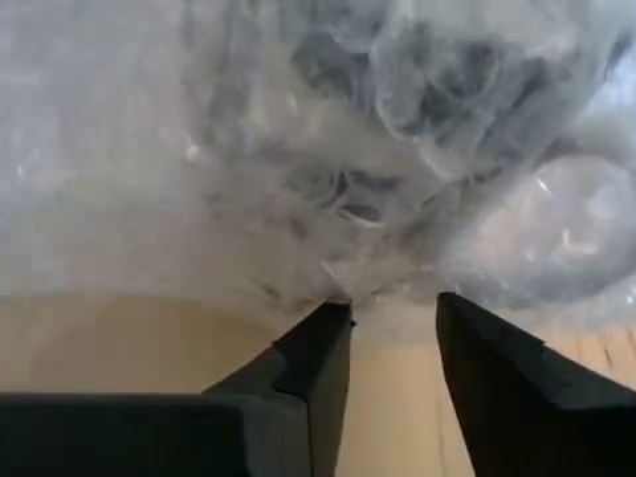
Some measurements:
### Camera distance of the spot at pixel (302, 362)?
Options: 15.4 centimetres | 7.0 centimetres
7.0 centimetres

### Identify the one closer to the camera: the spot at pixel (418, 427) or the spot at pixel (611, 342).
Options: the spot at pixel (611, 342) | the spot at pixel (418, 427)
the spot at pixel (418, 427)

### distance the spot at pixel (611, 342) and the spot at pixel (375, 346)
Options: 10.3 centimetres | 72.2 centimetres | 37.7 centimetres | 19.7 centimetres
10.3 centimetres

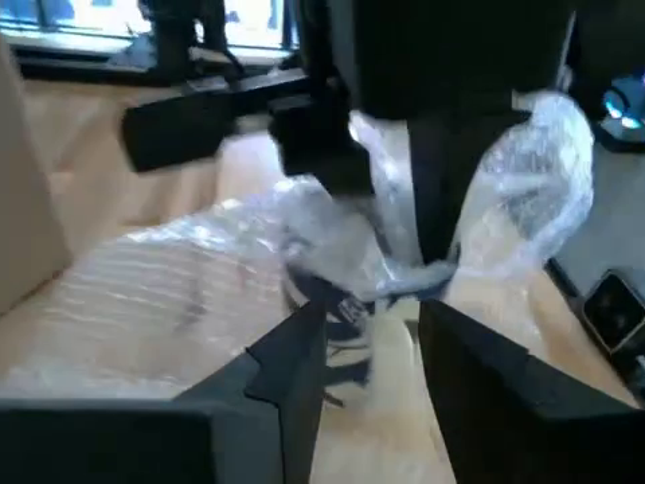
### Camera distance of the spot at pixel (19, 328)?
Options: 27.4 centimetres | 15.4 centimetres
27.4 centimetres

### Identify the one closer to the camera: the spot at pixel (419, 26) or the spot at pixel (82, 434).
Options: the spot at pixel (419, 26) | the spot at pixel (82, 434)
the spot at pixel (82, 434)

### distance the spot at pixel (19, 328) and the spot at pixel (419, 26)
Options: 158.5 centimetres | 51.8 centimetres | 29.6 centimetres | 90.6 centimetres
29.6 centimetres

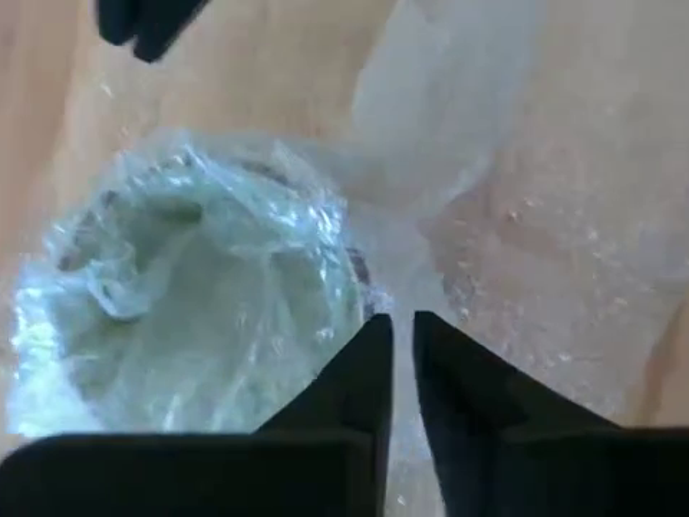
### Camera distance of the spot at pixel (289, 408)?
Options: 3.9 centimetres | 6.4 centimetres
6.4 centimetres

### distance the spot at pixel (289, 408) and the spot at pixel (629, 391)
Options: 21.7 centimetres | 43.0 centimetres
21.7 centimetres

